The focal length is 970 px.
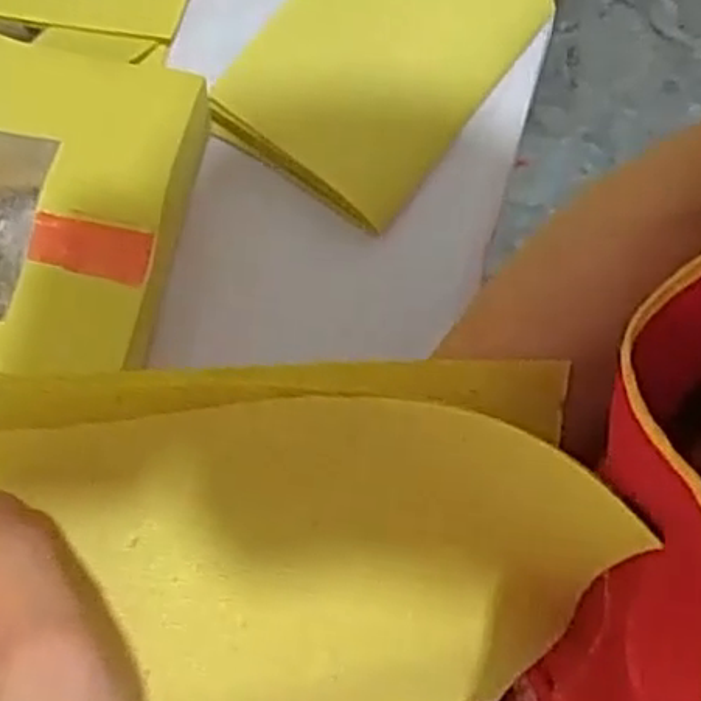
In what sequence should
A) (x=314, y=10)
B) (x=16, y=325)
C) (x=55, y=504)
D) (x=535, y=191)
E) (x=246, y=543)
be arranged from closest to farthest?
(x=55, y=504)
(x=246, y=543)
(x=16, y=325)
(x=314, y=10)
(x=535, y=191)

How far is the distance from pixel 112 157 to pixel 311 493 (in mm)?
219

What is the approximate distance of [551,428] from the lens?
336 mm

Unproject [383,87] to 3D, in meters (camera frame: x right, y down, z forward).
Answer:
(0.016, -0.135, 0.492)

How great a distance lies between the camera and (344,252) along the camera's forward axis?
0.49 meters

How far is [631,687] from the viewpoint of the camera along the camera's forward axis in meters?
0.29

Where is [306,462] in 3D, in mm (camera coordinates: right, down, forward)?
(-13, 32, 286)

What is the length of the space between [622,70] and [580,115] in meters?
0.10

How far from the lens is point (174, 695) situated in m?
0.29

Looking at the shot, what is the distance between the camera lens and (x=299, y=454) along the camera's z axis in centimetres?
28.3

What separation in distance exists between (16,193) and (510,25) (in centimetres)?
27.0

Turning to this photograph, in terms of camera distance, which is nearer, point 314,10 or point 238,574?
point 238,574

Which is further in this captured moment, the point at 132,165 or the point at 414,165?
the point at 414,165

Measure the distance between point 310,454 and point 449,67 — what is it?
0.29 m

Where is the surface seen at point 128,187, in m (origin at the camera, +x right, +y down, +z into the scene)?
(-0.101, -0.074, 0.433)

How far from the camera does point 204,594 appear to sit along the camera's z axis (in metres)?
0.29

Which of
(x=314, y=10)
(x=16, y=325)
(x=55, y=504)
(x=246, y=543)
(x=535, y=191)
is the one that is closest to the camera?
(x=55, y=504)

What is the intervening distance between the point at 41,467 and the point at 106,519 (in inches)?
1.22

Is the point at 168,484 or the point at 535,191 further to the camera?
the point at 535,191

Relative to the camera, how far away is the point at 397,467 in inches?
11.74

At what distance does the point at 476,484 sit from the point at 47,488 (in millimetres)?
132

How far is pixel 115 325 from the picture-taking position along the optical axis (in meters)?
0.42

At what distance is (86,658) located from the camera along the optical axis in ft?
0.66
